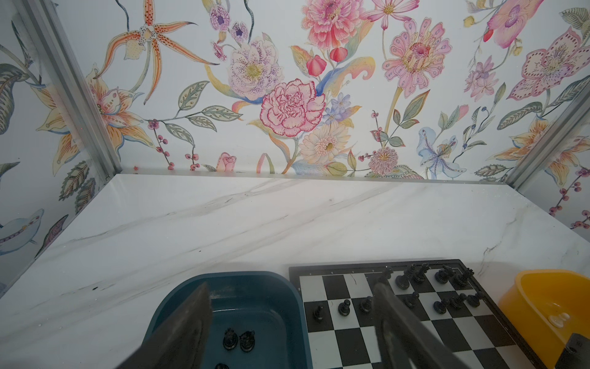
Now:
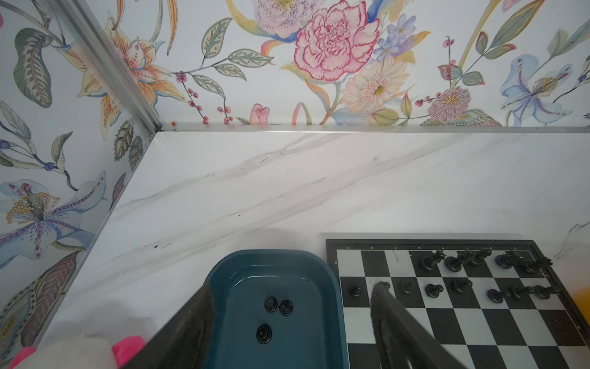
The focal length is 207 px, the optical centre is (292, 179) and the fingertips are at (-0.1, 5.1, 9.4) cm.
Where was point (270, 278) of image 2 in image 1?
[229, 312]
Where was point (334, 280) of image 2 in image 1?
[299, 303]
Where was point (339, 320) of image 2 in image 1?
[305, 345]
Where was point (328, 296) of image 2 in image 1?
[292, 323]
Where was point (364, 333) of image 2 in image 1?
[329, 357]
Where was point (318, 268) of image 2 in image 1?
[283, 292]
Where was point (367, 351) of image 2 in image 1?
out of view
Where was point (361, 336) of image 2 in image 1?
[326, 361]
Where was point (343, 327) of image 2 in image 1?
[309, 352]
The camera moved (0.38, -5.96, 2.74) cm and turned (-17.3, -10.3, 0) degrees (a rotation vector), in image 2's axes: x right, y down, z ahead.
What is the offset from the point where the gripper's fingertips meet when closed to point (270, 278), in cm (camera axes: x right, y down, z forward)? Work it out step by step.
Same point in image 1: (229, 312)
Lens distortion: small
With the camera's turn undone = (229, 312) rotated by (17.3, 10.3, 0) degrees = (273, 233)
Parallax in y = 233 − 278 = -45 px
Pixels from centre = 233 − 179 = 54 px
Depth = (focal length × move down − pixels from centre × move ahead) / parallax = (207 × (-5.96) − 54 × 2.74) / (-45) = (-1233.72 − 147.96) / (-45) = -1381.68 / (-45) = 30.7 cm
Right of the camera ≈ -3.2 cm
Down from the camera ≈ 13.8 cm
From the fingertips = (right, down, depth) − fingertips = (-3.2, 13.8, 30.7) − (-0.1, 5.1, 9.4) = (-3.1, 8.7, 21.3) cm
If I closed now, would that point be between the fingertips? no
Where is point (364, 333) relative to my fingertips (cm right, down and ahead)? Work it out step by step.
Same point in image 1: (329, 357)
Lens distortion: small
With the camera's turn undone = (329, 357) rotated by (17.3, 10.3, 0) degrees = (359, 273)
Parallax in y = 273 − 333 = -60 px
Pixels from centre = 273 − 179 = 94 px
Depth = (focal length × move down − pixels from centre × move ahead) / parallax = (207 × (-5.96) − 94 × 2.74) / (-60) = (-1233.72 − 257.56) / (-60) = -1491.28 / (-60) = 24.9 cm
Right of the camera ≈ 8.7 cm
Down from the camera ≈ 17.4 cm
From the fingertips = (right, down, depth) − fingertips = (8.7, 17.4, 24.9) − (-0.1, 5.1, 9.4) = (8.8, 12.3, 15.5) cm
If I closed now, would that point be between the fingertips? no
